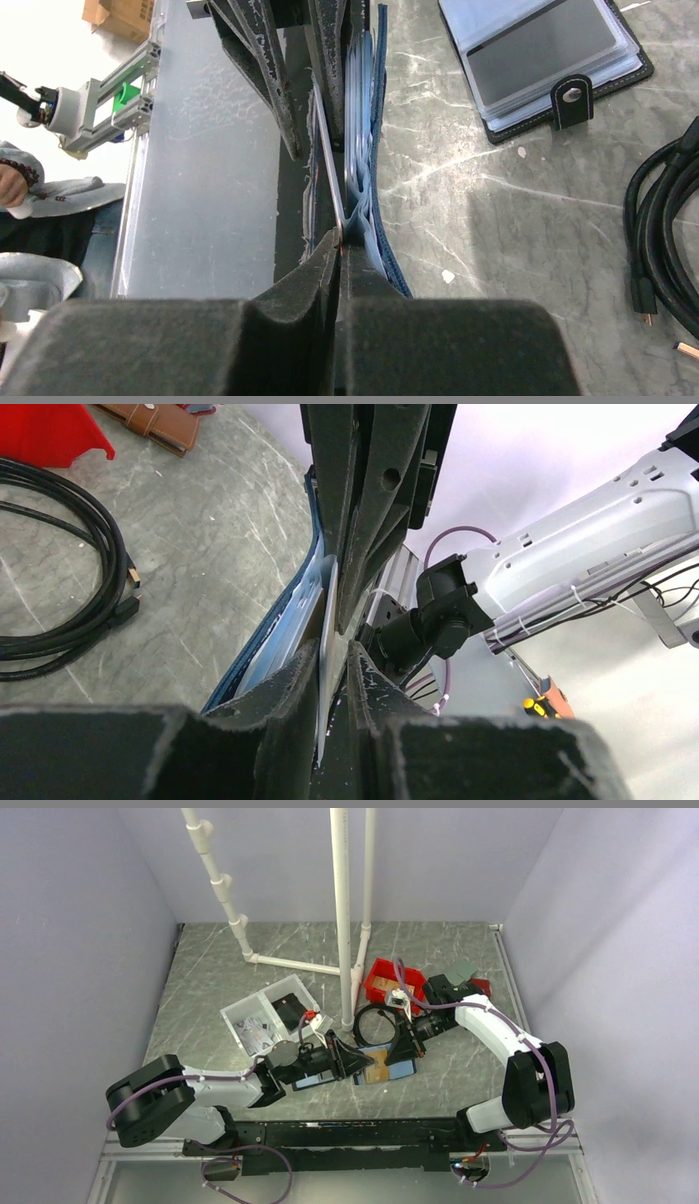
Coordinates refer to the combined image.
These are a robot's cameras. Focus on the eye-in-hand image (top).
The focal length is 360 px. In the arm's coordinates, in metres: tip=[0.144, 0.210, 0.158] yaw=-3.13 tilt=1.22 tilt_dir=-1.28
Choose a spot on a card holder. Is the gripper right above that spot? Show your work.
Card holder: pixel (364, 157)
Spot straight below the gripper: (471, 262)
Gap right in the image ≈ 0.025 m (as if seen from straight overhead; perspective puts the point's pixel left of the landing spot)
Gap up in the image ≈ 0.025 m
Image right, in the arm's axes = (cos(yaw), sin(yaw)) = (cos(-3.13), sin(-3.13)) = (-1.000, -0.012)
Image up, in the arm's axes = (-sin(yaw), cos(yaw)) = (0.012, -1.000)
Move = gap right × image right + gap up × image up = 0.025 × (-1.000, -0.012) + 0.025 × (0.012, -1.000) = (-0.025, -0.025) m
Goal = tip + move = (0.144, 0.210) + (-0.025, -0.025) = (0.119, 0.185) m
Distance to move = √((-0.025)² + (-0.025)²) = 0.035 m
Lined up (within 0.02 m)? 0.035 ≥ 0.02, so no
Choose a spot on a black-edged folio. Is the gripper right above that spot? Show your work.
Black-edged folio: pixel (544, 59)
Spot straight below the gripper: (471, 262)
Gap right in the image ≈ 0.070 m
Gap up in the image ≈ 0.134 m
Image right, in the arm's axes = (cos(yaw), sin(yaw)) = (cos(-3.13), sin(-3.13)) = (-1.000, -0.012)
Image up, in the arm's axes = (-sin(yaw), cos(yaw)) = (0.012, -1.000)
Move = gap right × image right + gap up × image up = 0.070 × (-1.000, -0.012) + 0.134 × (0.012, -1.000) = (-0.068, -0.135) m
Goal = tip + move = (0.144, 0.210) + (-0.068, -0.135) = (0.076, 0.075) m
Distance to move = √((-0.068)² + (-0.135)²) = 0.151 m
Lined up (within 0.02 m)? 0.151 ≥ 0.02, so no
